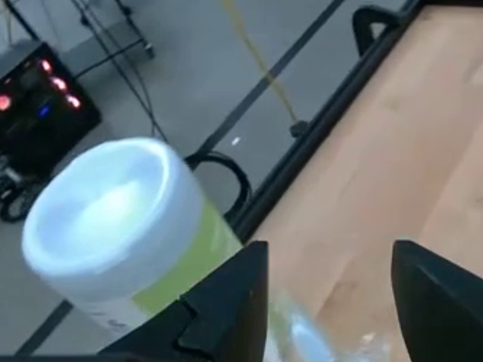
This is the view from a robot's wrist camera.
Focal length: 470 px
(1) Do you know how far the fingertips are from the white lid near 116,211? Reply in plain English.
Solution: The gap from the gripper tips to the white lid near 116,211 is around 19 centimetres.
